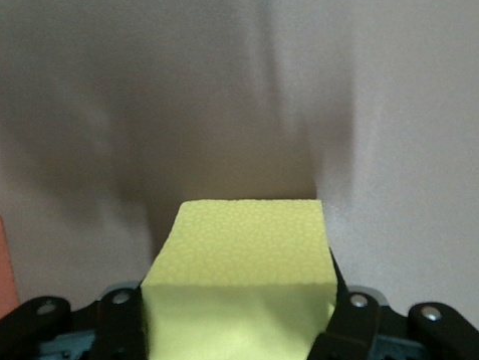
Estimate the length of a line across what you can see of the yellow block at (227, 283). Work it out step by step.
Physical size ≈ 5.5 cm
Opposite edges: (143, 283), (335, 283)
Size in pixels = 335 − 143 = 192 px
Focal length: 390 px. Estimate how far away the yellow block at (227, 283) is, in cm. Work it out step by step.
Distance from the camera = focal length × physical size / size in pixels = 390 × 5.5 / 192 = 11.2 cm
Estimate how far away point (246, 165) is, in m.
0.163
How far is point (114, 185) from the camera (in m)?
0.160
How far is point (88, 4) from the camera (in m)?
0.142
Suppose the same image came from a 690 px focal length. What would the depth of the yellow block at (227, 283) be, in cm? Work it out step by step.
Distance from the camera = focal length × physical size / size in pixels = 690 × 5.5 / 192 = 19.8 cm
